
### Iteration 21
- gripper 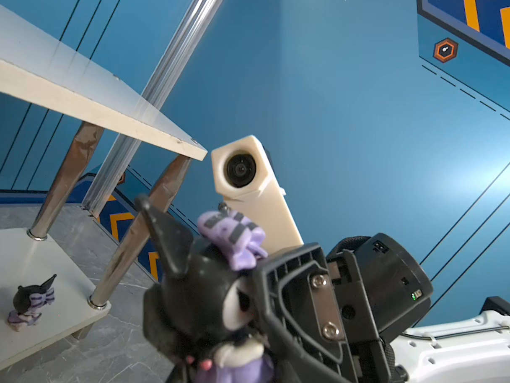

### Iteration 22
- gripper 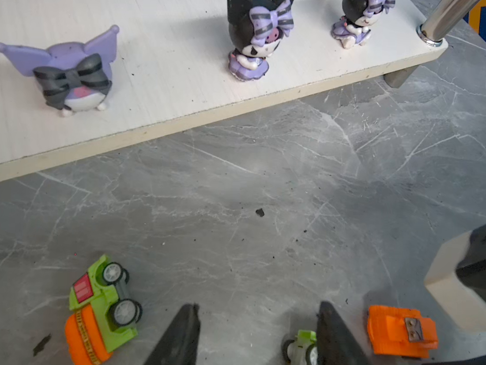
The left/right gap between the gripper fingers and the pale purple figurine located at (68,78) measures 9 centimeters left.
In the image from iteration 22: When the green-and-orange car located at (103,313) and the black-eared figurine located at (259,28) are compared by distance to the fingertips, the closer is the green-and-orange car.
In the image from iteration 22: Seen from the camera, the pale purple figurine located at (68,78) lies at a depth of 14 centimeters.
